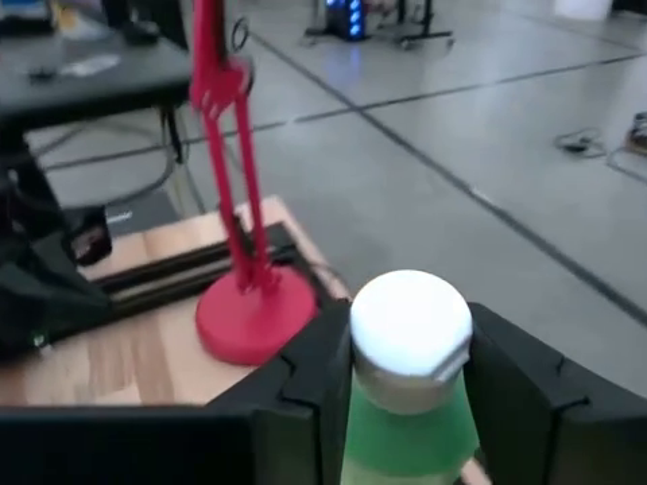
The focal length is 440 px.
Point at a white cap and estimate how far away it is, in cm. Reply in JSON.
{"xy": [410, 321], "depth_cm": 9.5}
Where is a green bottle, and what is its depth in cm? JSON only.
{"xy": [413, 435], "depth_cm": 10.6}
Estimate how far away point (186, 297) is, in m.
0.590
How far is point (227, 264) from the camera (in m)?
0.628
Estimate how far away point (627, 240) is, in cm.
218.8
